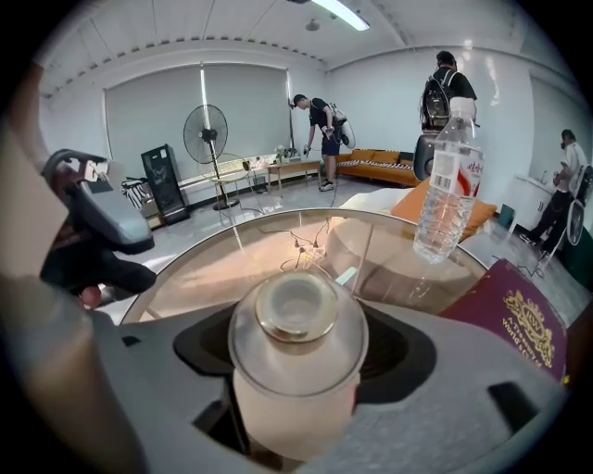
The real-world distance between pixel (x=271, y=114) and pixel (x=410, y=263) is approximately 346 cm.
Pixel (x=271, y=114) is at a depth of 240 cm.
The distance between the lens and pixel (x=294, y=151) is 289 cm.
In this image, the depth of pixel (x=350, y=122) is roughly 266 cm.
